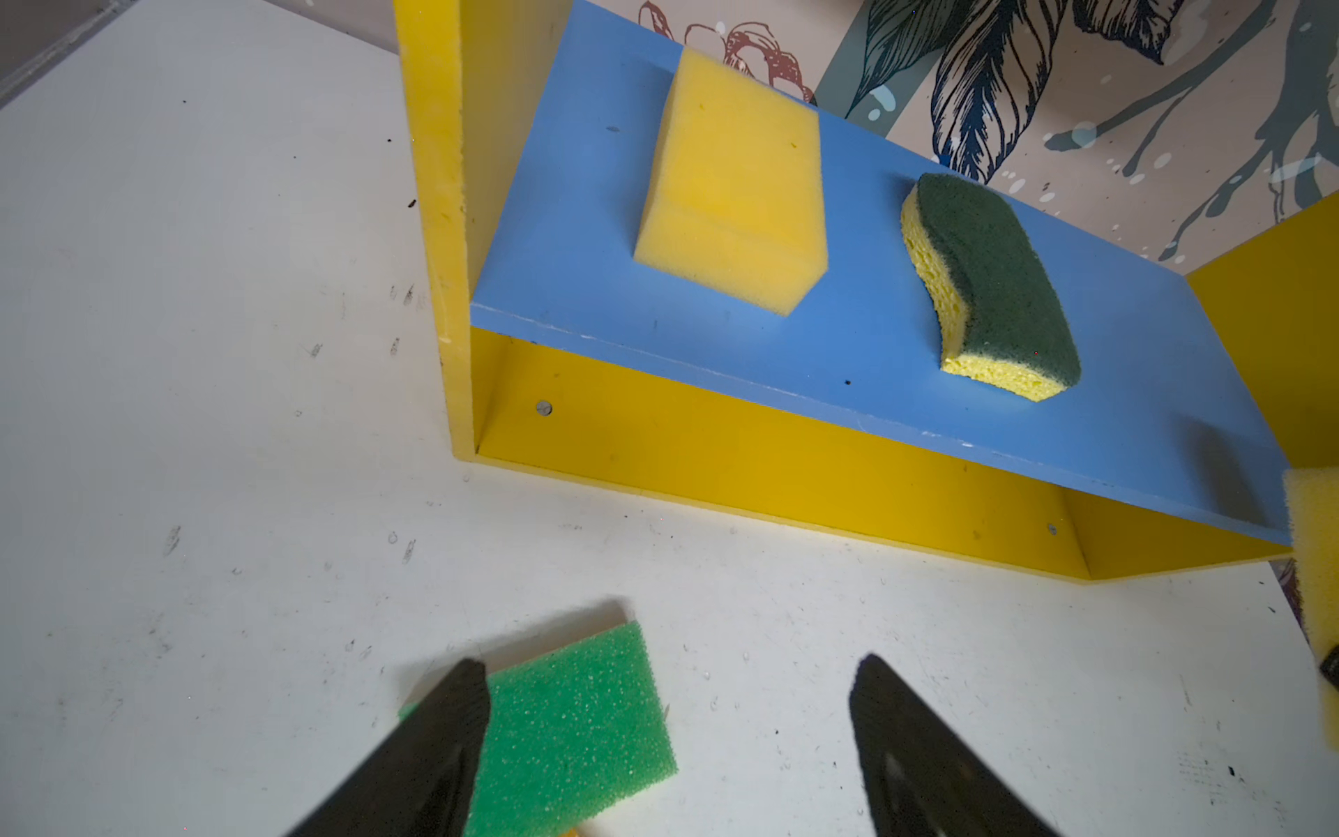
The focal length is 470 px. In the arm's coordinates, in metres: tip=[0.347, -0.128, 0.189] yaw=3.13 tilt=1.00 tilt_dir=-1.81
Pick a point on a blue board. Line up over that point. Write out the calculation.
Blue board: pixel (1155, 437)
Where the gripper would land: (550, 683)
Offset right in the image ≈ 0.300 m
Offset up in the image ≈ 0.107 m
Image right, in the arm's axes = (cos(yaw), sin(yaw)) = (cos(3.13), sin(3.13)) = (-1.000, 0.012)
Image up, in the arm's axes = (-sin(yaw), cos(yaw)) = (-0.012, -1.000)
Move = offset right · image right + offset up · image up = 0.300 · (-1.000, 0.012) + 0.107 · (-0.012, -1.000) = (-0.301, -0.103) m
New position = tip + move = (0.347, -0.128) + (-0.301, -0.103) = (0.046, -0.231) m
Length of the move = √((-0.301)² + (-0.103)²) = 0.318 m
Lined up to begin with (within 0.02 m)? 0.318 ≥ 0.02, so no
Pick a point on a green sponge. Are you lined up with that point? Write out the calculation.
Green sponge: pixel (579, 736)
Where the gripper would land: (550, 683)
Offset right in the image ≈ 0.016 m
Offset up in the image ≈ -0.021 m
Image right, in the arm's axes = (cos(yaw), sin(yaw)) = (cos(3.13), sin(3.13)) = (-1.000, 0.012)
Image up, in the arm's axes = (-sin(yaw), cos(yaw)) = (-0.012, -1.000)
Move = offset right · image right + offset up · image up = 0.016 · (-1.000, 0.012) + (-0.021) · (-0.012, -1.000) = (-0.016, 0.021) m
New position = tip + move = (0.347, -0.128) + (-0.016, 0.021) = (0.331, -0.107) m
Length of the move = √((-0.016)² + 0.021²) = 0.026 m
Lined up (within 0.02 m)? 0.026 ≥ 0.02, so no
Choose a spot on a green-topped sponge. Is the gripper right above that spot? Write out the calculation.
Green-topped sponge: pixel (978, 266)
Where the gripper would land: (550, 683)
Offset right in the image ≈ 0.163 m
Offset up in the image ≈ 0.162 m
Image right, in the arm's axes = (cos(yaw), sin(yaw)) = (cos(3.13), sin(3.13)) = (-1.000, 0.012)
Image up, in the arm's axes = (-sin(yaw), cos(yaw)) = (-0.012, -1.000)
Move = offset right · image right + offset up · image up = 0.163 · (-1.000, 0.012) + 0.162 · (-0.012, -1.000) = (-0.165, -0.160) m
New position = tip + move = (0.347, -0.128) + (-0.165, -0.160) = (0.182, -0.288) m
Length of the move = √((-0.165)² + (-0.160)²) = 0.230 m
Lined up (within 0.02 m)? 0.230 ≥ 0.02, so no
